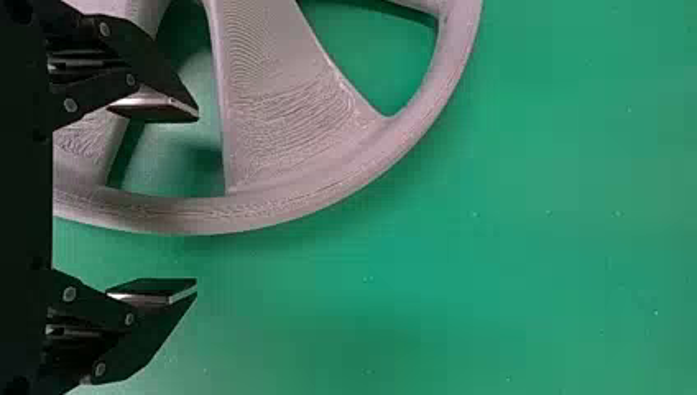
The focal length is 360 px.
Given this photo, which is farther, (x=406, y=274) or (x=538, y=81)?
(x=538, y=81)

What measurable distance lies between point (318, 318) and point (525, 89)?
0.211 metres

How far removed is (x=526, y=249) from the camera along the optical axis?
24.6 centimetres

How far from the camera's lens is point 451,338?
0.229m

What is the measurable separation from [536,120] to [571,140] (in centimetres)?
3.4

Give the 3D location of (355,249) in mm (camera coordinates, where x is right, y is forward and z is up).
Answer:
(3, 213, -29)

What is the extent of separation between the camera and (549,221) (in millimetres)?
253

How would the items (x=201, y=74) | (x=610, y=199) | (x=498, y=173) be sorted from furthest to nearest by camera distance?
1. (x=610, y=199)
2. (x=498, y=173)
3. (x=201, y=74)

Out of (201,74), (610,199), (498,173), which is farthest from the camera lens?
(610,199)

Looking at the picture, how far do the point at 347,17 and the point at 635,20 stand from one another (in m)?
0.248

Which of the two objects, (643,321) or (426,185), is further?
(643,321)

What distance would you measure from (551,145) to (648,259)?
0.129 metres

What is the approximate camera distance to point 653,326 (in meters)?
0.280

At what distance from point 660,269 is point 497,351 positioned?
16.6cm

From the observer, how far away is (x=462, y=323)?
0.759 ft

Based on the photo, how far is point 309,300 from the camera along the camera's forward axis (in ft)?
0.678

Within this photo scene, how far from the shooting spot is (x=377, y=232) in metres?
0.217

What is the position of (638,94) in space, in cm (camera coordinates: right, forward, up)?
(23.4, 28.5, 8.6)

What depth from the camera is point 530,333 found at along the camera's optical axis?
0.802 feet

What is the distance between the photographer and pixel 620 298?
0.887 feet

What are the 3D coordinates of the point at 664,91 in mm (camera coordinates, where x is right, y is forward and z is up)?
(264, 294, 92)

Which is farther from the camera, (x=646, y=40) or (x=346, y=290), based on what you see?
(x=646, y=40)

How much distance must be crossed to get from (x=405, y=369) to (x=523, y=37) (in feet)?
0.796
